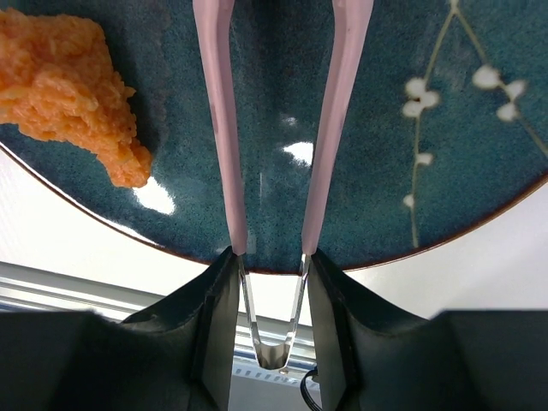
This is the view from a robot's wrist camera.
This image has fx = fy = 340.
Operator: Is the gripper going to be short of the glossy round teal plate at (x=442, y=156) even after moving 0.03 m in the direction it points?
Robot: no
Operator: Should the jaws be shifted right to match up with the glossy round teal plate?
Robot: yes
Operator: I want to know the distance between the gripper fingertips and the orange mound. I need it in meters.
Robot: 0.10 m
